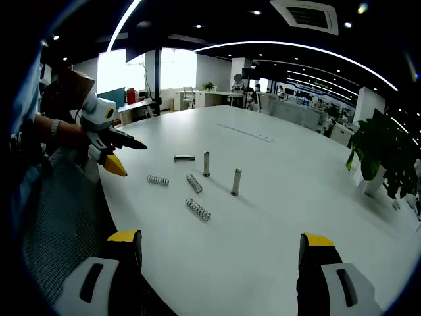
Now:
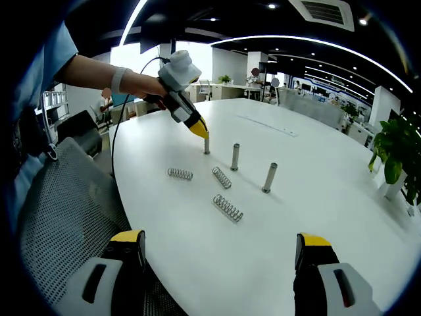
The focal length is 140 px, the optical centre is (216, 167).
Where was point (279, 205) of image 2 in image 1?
[247, 207]
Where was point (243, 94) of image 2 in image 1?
[226, 100]
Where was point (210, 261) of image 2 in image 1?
[183, 255]
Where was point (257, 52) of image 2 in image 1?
[241, 58]
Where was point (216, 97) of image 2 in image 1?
[199, 104]
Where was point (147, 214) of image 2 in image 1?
[129, 216]
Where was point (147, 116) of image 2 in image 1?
[130, 125]
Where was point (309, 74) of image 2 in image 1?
[292, 78]
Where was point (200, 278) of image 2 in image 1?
[175, 270]
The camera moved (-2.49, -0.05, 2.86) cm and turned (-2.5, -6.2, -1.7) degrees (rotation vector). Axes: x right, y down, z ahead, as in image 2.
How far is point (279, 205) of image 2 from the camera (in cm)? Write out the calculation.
In image 1: (247, 207)
Lens distortion: too large to triangulate
Depth by eye ≈ 21.8 cm
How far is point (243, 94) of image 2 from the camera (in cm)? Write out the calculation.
In image 1: (226, 100)
Lens distortion: too large to triangulate
Depth by eye ≈ 374.1 cm
